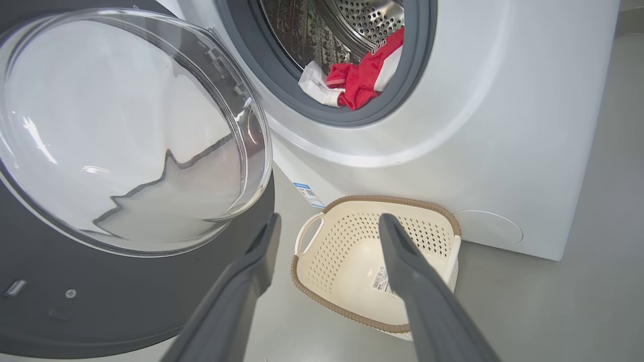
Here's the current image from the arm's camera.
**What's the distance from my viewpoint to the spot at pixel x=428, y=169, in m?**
0.369 m

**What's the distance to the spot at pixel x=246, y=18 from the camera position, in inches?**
15.3 in

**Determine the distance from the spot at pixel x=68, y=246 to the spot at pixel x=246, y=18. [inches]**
15.5 in

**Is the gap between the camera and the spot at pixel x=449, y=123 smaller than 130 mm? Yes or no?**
no

